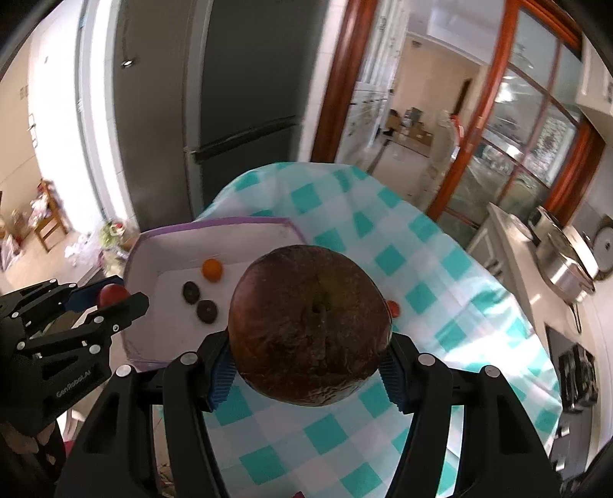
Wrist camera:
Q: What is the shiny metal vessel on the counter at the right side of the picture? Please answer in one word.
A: Pot
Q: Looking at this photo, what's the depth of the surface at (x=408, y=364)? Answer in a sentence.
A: In this image, the depth of the surface at (x=408, y=364) is roughly 75 mm.
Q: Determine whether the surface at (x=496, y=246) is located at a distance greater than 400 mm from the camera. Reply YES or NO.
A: YES
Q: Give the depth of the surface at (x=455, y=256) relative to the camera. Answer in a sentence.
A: The distance between the lens and the surface at (x=455, y=256) is 444 mm.
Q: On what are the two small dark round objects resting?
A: Inside the purple-rimmed box
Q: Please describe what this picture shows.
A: Black robotic grippers are positioned over a table with a checked teal and white cloth in a kitchen, with a large round brown object held in front of the camera and a box containing small round items behind it.
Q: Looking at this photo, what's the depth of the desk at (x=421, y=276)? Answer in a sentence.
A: By my estimate, the desk at (x=421, y=276) is 477 mm from the camera.
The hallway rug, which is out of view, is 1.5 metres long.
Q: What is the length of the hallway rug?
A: The hallway rug is 1.5 metres long.
